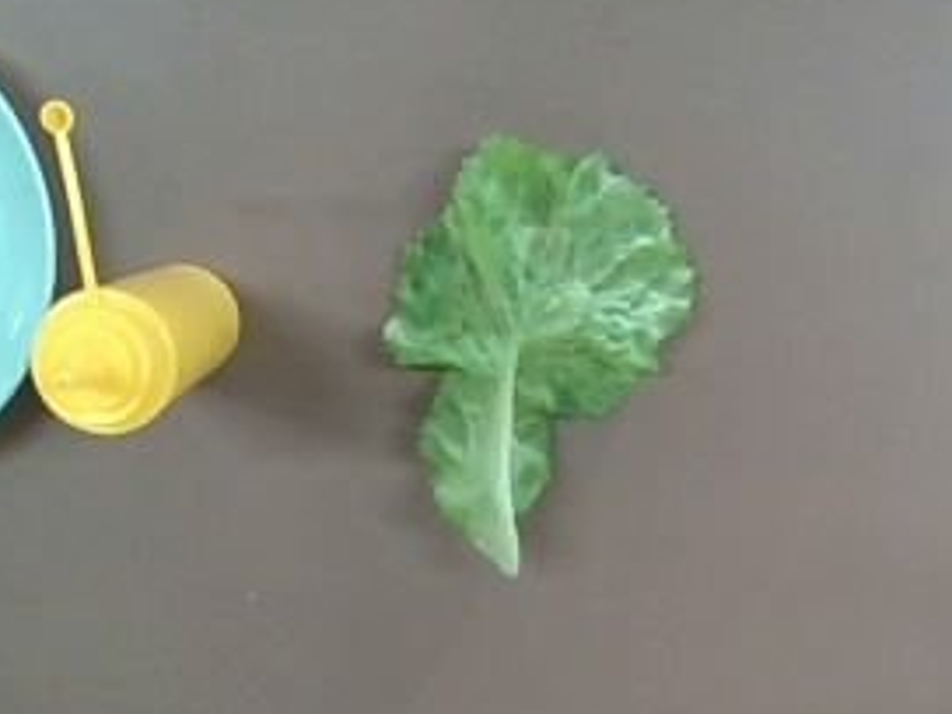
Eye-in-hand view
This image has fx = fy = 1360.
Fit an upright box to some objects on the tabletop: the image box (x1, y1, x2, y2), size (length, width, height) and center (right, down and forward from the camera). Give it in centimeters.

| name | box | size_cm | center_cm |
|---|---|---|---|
| yellow plastic bottle | [32, 102, 242, 434] | [10.1, 4.4, 15.8] | [-12.7, -3.2, 50.0] |
| green lettuce leaf | [385, 136, 693, 574] | [15.2, 10.8, 3.4] | [1.5, -0.9, 56.0] |

